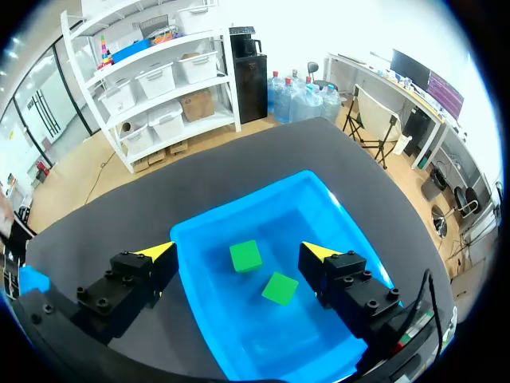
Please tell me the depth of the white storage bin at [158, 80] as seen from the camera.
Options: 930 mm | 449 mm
930 mm
